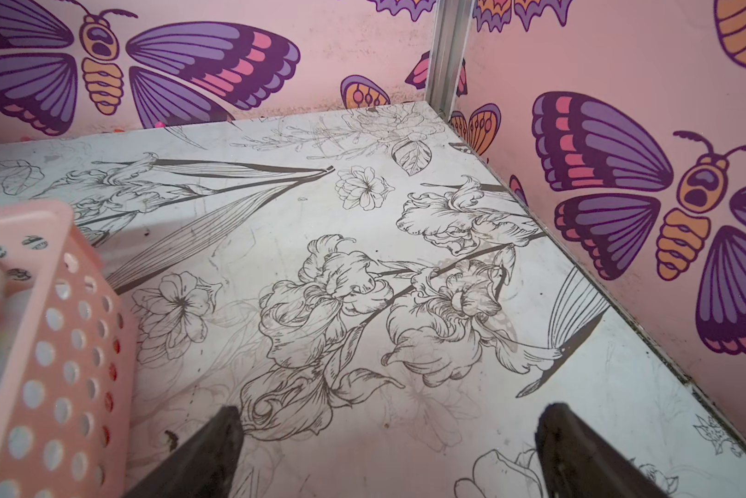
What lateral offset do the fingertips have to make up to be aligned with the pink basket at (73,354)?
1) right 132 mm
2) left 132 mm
2

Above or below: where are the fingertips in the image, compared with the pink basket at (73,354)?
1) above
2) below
2

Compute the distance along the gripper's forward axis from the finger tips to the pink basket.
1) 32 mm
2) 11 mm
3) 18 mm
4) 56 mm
1

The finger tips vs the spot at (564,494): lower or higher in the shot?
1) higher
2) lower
1

